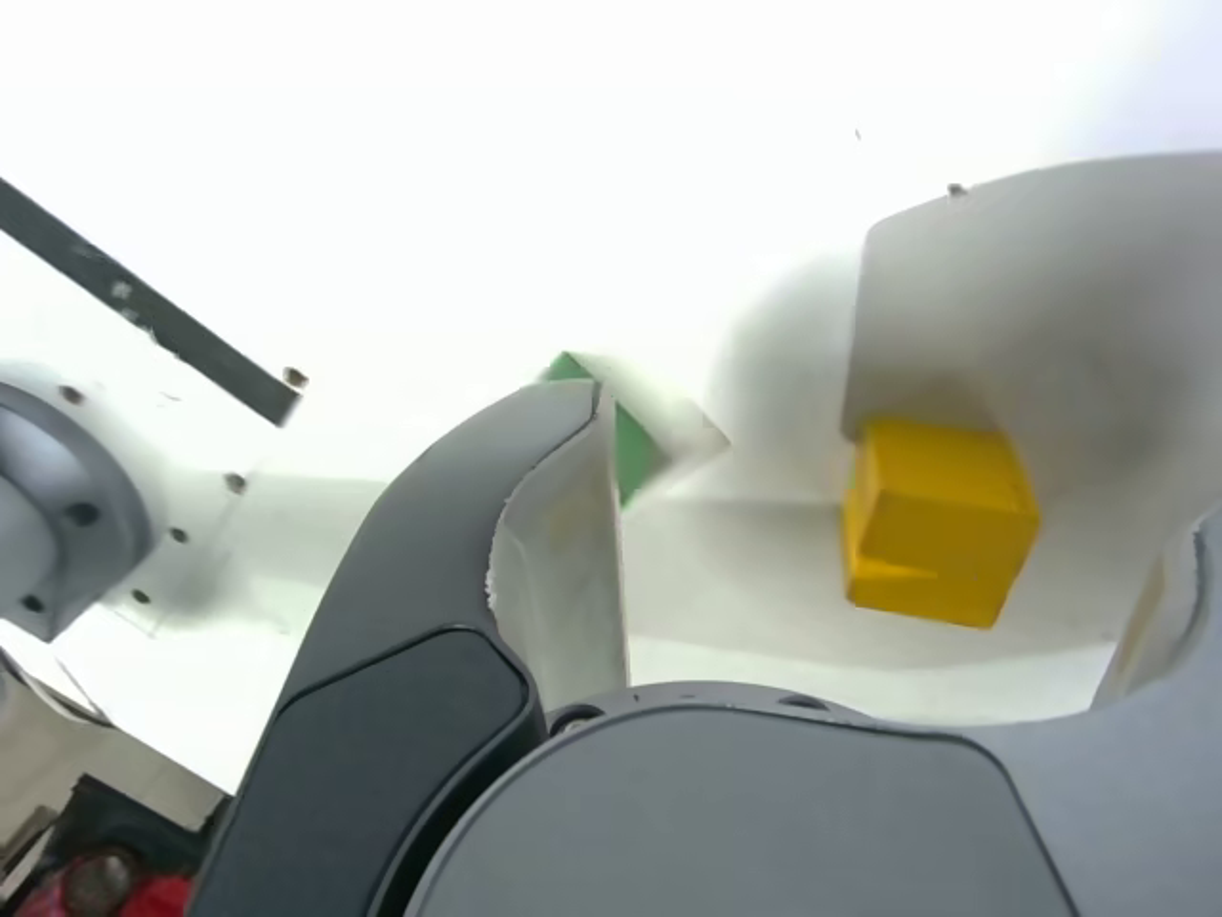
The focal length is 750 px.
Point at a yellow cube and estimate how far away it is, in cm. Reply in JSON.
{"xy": [940, 505], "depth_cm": 18.2}
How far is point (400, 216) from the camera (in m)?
0.21
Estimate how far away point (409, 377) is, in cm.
24.6
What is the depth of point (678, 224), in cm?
19.9
